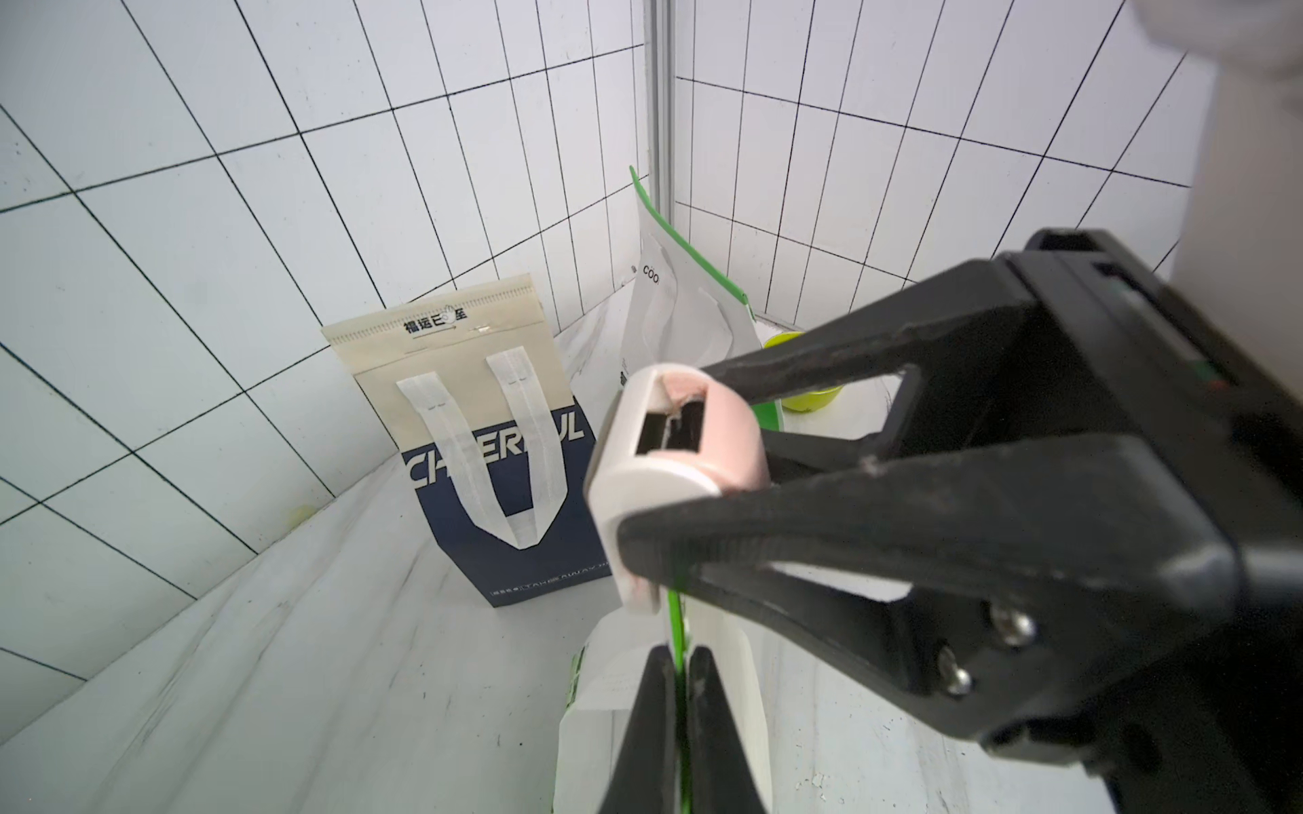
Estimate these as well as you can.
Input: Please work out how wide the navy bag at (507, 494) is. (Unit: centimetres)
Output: 12.4 cm
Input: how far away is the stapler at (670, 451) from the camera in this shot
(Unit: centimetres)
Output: 8.7 cm
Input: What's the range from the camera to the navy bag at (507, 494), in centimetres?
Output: 32.8 cm
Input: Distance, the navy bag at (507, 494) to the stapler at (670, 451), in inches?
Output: 10.8 in
